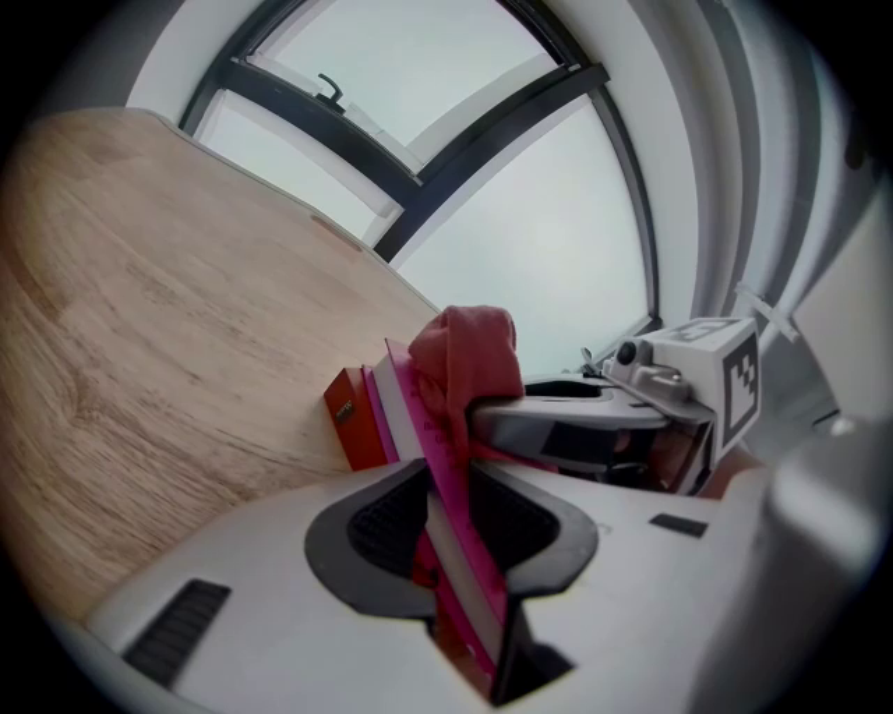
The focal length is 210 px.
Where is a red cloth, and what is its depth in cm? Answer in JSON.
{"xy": [463, 353], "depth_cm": 10.7}
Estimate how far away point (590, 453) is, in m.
0.09
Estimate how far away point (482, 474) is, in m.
0.09
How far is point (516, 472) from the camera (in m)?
0.08
